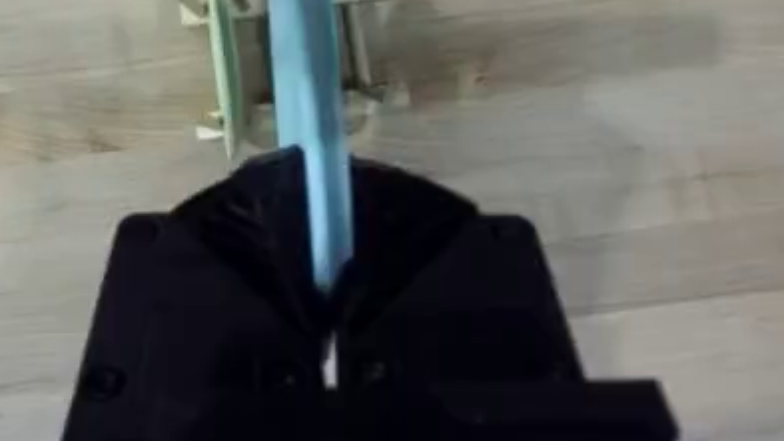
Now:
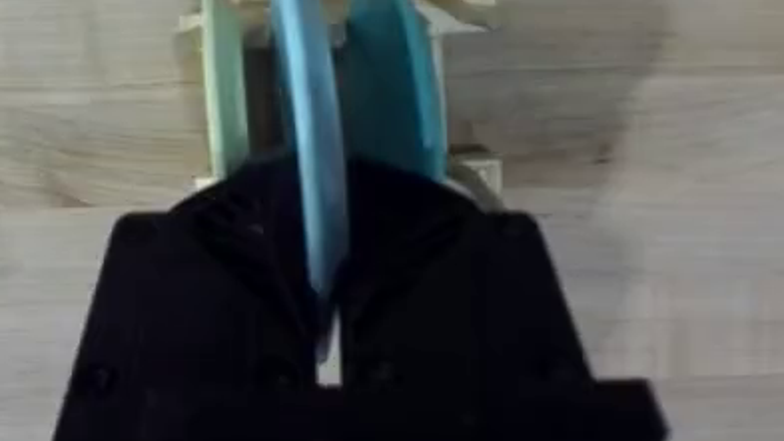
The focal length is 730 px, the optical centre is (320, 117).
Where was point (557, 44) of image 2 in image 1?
[436, 1]
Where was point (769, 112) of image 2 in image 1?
[592, 32]
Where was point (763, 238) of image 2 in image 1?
[609, 124]
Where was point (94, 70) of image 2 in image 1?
[121, 51]
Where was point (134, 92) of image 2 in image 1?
[149, 64]
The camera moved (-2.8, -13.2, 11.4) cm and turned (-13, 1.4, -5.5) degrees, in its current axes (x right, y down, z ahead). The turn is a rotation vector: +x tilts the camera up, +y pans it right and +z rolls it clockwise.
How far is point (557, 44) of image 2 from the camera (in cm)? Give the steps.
Same point in image 1: (436, 1)
Lens distortion: small
Without the rotation = (436, 1) rotated by (13, -1.4, 5.5) degrees = (444, -165)
Parallax in y = -165 − 44 = -209 px
Pixels from centre = -165 − 117 = -282 px
Depth = (focal length × move down − pixels from centre × move ahead) / parallax = (730 × (-13.2) − (-282) × 11.4) / (-209) = (-9636 − (-3214.8)) / (-209) = -6421.2 / (-209) = 30.7 cm
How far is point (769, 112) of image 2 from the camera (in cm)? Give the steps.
Same point in image 1: (592, 32)
Lens distortion: small
Without the rotation = (592, 32) rotated by (13, -1.4, 5.5) degrees = (600, -114)
Parallax in y = -114 − 112 = -226 px
Pixels from centre = -114 − 117 = -231 px
Depth = (focal length × move down − pixels from centre × move ahead) / parallax = (730 × (-13.2) − (-231) × 11.4) / (-226) = (-9636 − (-2633.4)) / (-226) = -7002.6 / (-226) = 31.0 cm
